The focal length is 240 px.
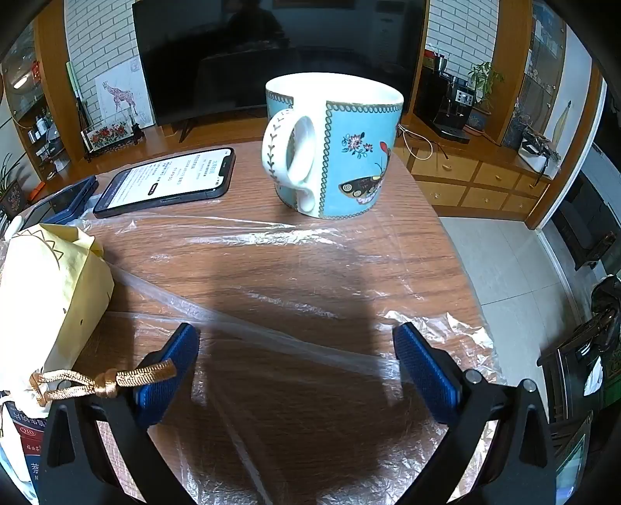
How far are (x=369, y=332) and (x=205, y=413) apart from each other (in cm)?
9.0

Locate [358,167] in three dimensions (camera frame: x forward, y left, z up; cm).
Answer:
(12.4, -3.4, 5.3)

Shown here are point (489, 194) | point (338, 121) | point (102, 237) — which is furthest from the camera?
point (489, 194)

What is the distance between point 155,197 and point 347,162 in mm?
151

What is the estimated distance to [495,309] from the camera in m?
0.91

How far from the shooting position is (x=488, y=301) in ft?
3.09

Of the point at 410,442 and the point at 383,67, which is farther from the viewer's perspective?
the point at 383,67

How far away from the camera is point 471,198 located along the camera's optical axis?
3.759 feet

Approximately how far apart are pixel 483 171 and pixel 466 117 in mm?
317

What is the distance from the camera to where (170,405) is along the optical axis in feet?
0.29

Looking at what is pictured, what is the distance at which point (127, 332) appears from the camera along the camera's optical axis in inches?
4.30

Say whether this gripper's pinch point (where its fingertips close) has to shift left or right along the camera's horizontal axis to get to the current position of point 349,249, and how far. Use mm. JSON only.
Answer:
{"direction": "right", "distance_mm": 30}

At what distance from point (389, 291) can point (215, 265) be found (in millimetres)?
101

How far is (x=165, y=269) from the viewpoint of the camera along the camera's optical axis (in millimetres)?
134

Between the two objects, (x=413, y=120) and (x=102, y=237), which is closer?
(x=102, y=237)

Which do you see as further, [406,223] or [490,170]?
[490,170]

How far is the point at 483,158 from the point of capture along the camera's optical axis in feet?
3.02

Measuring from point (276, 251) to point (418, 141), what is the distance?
42.03 inches

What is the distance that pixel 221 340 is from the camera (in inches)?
4.35

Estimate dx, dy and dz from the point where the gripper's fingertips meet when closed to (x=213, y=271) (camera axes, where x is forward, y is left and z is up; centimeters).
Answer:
(0.4, 5.1, 3.1)

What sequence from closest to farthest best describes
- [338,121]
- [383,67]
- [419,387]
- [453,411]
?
[453,411] < [419,387] < [338,121] < [383,67]

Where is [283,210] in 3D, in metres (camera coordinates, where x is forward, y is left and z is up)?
(0.162, 0.011, 0.035)

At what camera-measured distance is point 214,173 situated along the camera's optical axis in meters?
0.18

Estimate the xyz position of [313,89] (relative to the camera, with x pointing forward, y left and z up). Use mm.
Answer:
(117, -9, 103)

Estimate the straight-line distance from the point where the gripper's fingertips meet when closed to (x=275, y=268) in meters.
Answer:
0.04

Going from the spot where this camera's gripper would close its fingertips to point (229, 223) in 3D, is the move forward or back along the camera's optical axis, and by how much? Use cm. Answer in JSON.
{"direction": "forward", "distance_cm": 2.6}

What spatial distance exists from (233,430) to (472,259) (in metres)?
1.43
